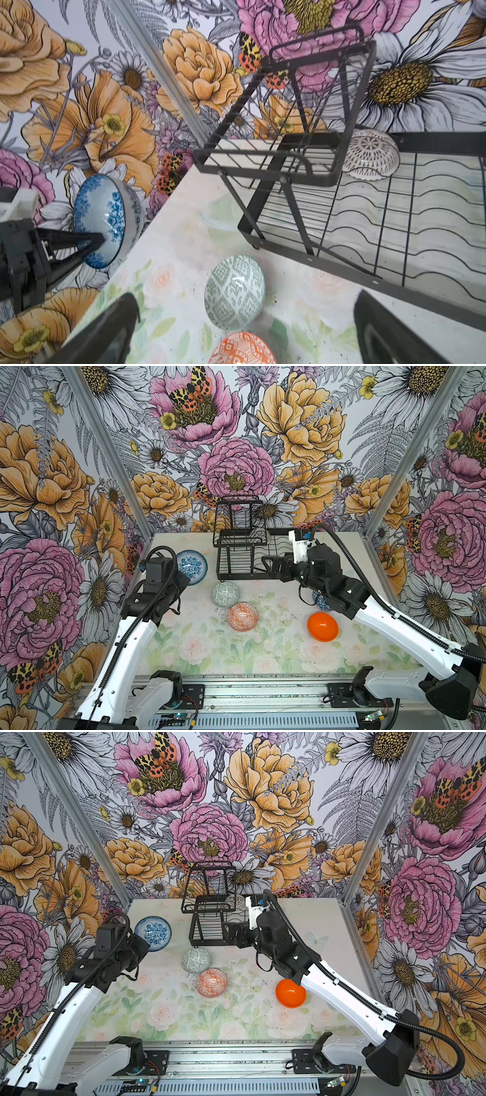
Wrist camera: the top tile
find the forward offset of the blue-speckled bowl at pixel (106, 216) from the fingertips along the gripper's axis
20.8 centimeters
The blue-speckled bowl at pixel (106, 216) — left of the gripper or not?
Yes
